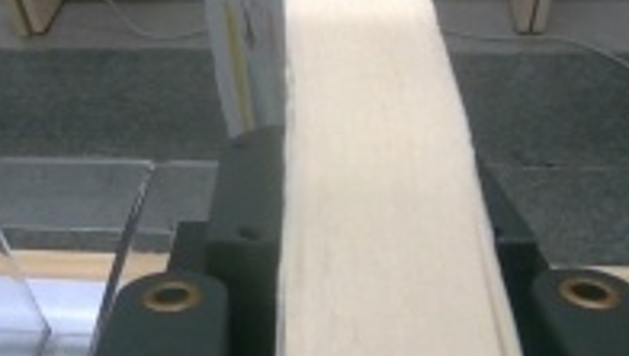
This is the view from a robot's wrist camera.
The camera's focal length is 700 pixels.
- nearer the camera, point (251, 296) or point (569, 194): point (251, 296)
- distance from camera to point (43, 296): 367 mm
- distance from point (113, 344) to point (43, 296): 332 mm
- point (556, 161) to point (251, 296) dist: 1351 mm
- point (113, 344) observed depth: 63 mm
